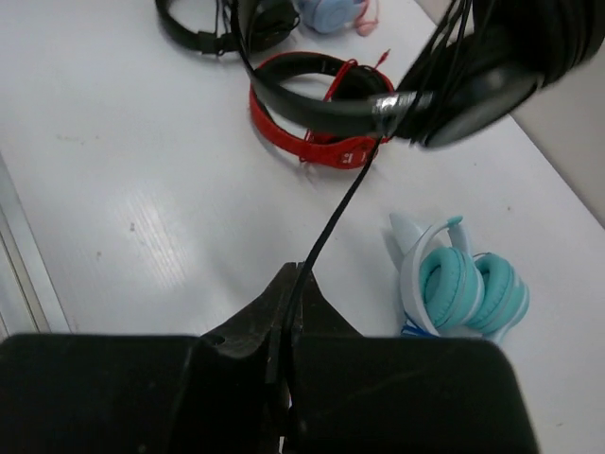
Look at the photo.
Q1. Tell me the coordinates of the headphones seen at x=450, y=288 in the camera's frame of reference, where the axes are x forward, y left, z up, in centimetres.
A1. (36.8, -13.9, -6.4)

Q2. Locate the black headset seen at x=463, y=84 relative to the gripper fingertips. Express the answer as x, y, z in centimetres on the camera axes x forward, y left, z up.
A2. (3.4, -8.2, 8.8)

